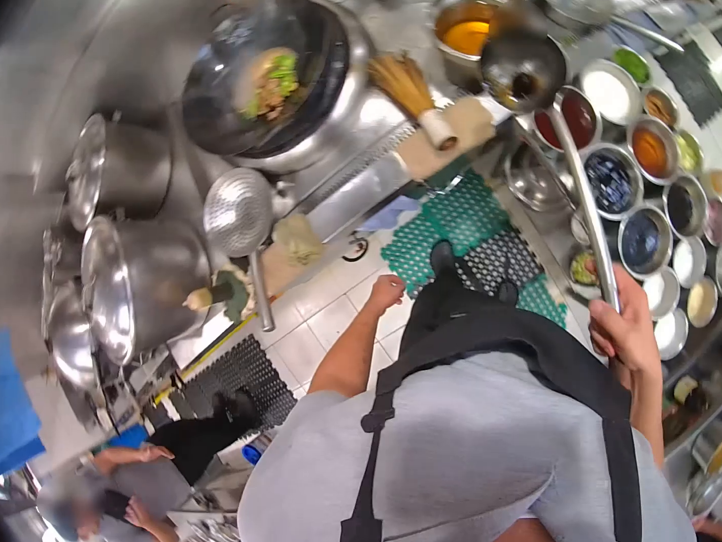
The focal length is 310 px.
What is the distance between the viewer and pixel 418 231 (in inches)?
53.38

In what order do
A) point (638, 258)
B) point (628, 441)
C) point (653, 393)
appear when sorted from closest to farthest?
point (628, 441), point (653, 393), point (638, 258)

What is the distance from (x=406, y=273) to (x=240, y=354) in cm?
106.4

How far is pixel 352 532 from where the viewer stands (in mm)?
153

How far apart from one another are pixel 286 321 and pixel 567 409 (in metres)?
1.434

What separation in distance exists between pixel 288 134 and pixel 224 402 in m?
1.668

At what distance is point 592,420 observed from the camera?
0.652 ft

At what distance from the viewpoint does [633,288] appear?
25.6 centimetres

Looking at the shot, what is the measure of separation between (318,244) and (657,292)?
31.61 inches

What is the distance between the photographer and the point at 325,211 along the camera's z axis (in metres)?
0.678

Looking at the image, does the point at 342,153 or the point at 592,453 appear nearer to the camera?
the point at 592,453

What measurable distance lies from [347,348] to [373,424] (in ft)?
0.977

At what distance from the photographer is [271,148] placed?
668 millimetres

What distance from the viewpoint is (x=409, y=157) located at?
677mm

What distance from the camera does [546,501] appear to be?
139 millimetres

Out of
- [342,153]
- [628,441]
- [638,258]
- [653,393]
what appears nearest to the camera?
[628,441]

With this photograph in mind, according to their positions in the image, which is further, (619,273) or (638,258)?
(638,258)

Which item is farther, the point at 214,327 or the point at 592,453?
the point at 214,327

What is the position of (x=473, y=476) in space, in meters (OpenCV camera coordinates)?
(0.072, 0.145, 0.173)

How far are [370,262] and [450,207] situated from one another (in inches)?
16.51

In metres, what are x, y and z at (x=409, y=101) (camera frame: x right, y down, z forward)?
(0.091, -0.354, 0.579)

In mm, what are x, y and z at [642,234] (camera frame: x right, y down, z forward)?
(584, -73, 452)

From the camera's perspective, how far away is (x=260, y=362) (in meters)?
1.645
